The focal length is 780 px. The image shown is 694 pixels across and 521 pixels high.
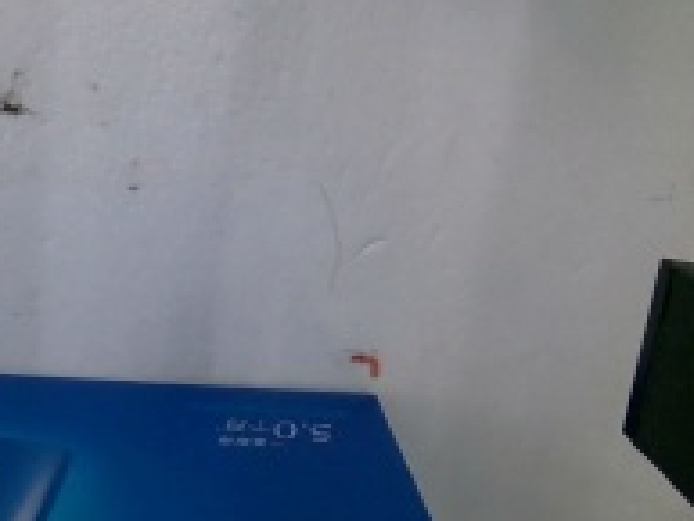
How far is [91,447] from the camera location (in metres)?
0.199

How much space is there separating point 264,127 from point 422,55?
4.9 cm

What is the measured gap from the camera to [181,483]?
0.190 meters

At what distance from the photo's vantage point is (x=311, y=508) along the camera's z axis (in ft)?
0.619

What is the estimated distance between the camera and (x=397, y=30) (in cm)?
23.0

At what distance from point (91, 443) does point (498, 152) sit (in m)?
0.145

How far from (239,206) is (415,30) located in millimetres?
71

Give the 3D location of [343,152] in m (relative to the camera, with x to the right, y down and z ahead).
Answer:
(-0.002, -0.032, 0.236)

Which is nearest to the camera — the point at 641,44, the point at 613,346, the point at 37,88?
the point at 37,88

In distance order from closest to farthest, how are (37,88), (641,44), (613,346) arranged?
(37,88), (641,44), (613,346)

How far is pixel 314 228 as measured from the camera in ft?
0.789

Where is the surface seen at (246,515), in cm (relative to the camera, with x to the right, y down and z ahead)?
(-2.4, 6.0, 18.1)

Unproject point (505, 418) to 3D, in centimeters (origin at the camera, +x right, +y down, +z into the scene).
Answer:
(5.0, 5.2, 27.0)

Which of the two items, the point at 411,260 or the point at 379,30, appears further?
the point at 411,260

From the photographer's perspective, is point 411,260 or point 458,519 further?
point 458,519

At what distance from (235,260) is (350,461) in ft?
0.227

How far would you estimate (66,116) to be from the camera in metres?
0.218

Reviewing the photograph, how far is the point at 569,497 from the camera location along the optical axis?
283 millimetres

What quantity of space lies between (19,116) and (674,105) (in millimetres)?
192

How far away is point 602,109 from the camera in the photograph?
0.247 m

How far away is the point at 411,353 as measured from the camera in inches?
10.14

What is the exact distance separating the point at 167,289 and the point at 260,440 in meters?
0.056

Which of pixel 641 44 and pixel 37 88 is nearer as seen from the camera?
pixel 37 88
